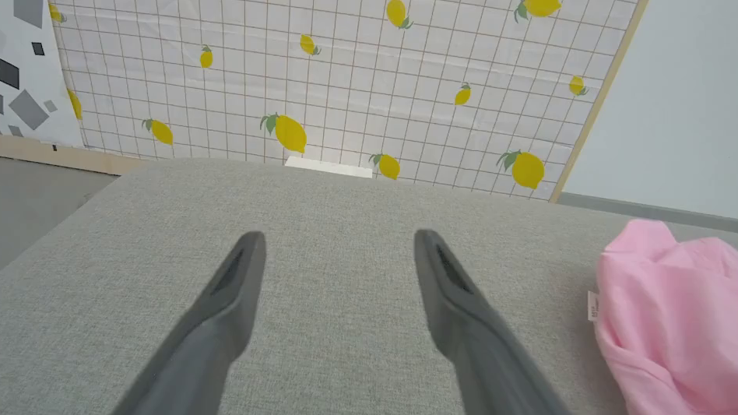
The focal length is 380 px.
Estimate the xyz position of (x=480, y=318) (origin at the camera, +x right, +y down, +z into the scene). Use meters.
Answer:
(0.022, 0.023, 0.080)

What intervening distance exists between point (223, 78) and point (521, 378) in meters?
0.878

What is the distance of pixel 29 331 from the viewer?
8.21 inches

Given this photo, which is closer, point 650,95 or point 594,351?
point 594,351

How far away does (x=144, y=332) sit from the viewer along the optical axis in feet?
0.720

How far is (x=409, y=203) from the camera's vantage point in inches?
15.56

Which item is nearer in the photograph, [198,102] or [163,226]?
[163,226]

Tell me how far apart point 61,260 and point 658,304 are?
15.58 inches

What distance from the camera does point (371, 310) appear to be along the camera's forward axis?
0.260 metres

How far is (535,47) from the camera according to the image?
0.781 m

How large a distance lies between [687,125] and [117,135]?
4.617ft

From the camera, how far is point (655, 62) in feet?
3.098

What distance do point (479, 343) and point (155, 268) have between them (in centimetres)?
26.0

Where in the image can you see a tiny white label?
(592,307)

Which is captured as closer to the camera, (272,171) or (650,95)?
(272,171)

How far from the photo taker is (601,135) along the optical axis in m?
1.036

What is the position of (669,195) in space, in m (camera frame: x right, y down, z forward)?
(0.811, -0.031, 1.123)

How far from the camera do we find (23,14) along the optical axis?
28.84 inches
